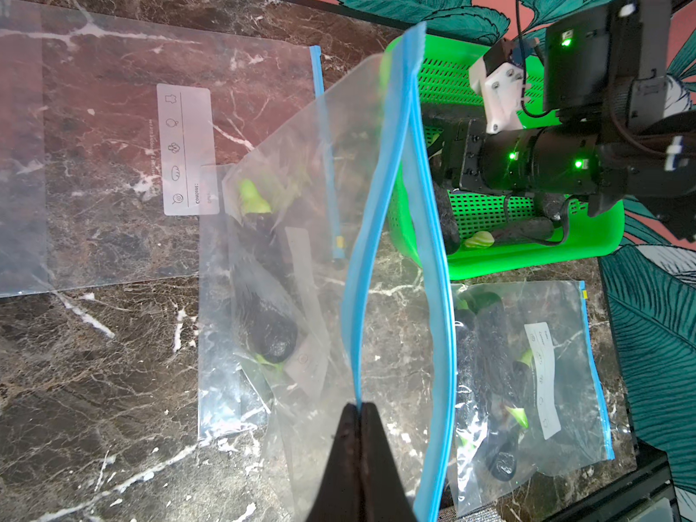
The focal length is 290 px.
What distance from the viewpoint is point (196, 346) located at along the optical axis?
31.0cm

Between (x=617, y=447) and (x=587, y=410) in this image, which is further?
(x=617, y=447)

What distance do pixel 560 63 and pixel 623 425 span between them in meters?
0.599

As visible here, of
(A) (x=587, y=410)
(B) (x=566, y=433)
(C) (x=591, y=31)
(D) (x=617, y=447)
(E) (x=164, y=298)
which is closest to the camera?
(C) (x=591, y=31)

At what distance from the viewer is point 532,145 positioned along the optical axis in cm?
25.0

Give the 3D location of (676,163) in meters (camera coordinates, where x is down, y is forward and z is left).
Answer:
(-0.054, 0.164, -0.196)

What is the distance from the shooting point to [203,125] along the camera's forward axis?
0.337m

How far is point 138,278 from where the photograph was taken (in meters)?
0.301

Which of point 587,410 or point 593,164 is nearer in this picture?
point 593,164

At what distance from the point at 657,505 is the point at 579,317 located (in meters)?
0.337

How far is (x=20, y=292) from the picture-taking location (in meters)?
0.272

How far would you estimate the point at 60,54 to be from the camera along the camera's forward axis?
0.302 meters

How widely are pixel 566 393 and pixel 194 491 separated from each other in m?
0.514

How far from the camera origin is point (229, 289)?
0.326 m

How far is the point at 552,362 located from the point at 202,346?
1.570ft

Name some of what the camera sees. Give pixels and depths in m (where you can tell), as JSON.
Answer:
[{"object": "dark eggplant", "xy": [266, 325]}, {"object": "empty flat bag", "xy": [108, 158], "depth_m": 0.305}]

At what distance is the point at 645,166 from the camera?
178 mm

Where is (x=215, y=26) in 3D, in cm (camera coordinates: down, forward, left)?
(-26.8, 35.5, 16.0)
